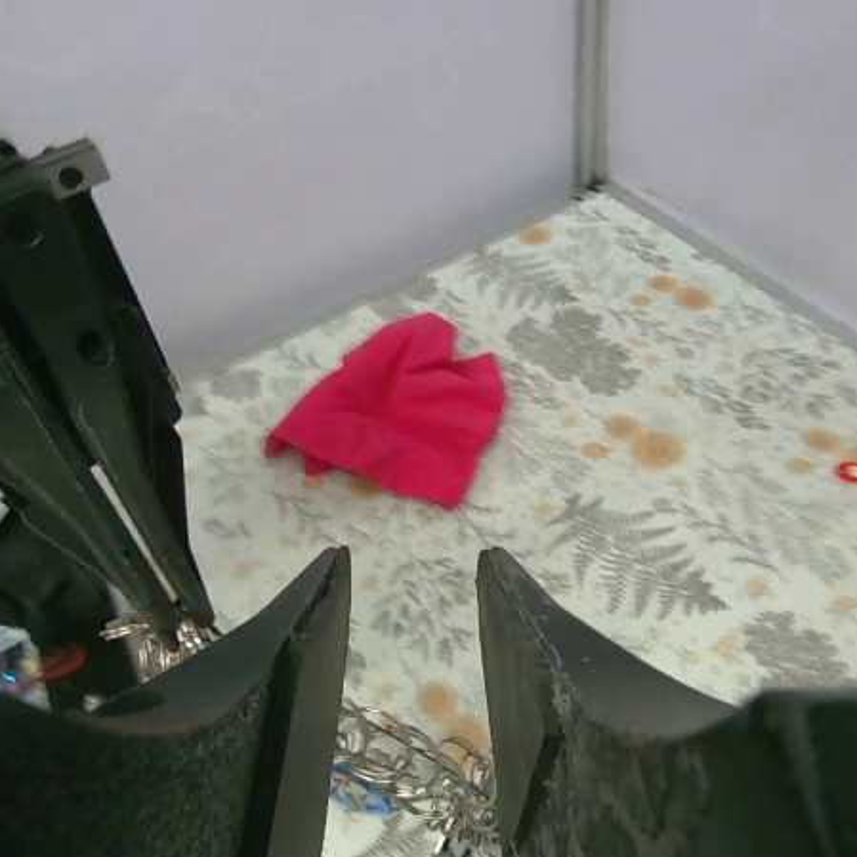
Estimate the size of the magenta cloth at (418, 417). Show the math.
Real span ≈ 15.6 cm
Edges: (329, 373), (483, 450)
Apparent span = √((483 - 329)² + (450 - 373)²) = 172 px
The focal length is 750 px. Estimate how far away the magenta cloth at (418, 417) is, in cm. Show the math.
Distance from the camera = focal length · real span / apparent span = 750 · 15.6 / 172 = 68.0 cm
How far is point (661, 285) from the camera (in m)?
0.819
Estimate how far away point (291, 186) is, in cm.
81.5
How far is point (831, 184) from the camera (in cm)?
69.4
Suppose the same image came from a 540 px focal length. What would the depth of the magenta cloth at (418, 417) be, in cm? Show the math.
Distance from the camera = focal length · real span / apparent span = 540 · 15.6 / 172 = 49.0 cm
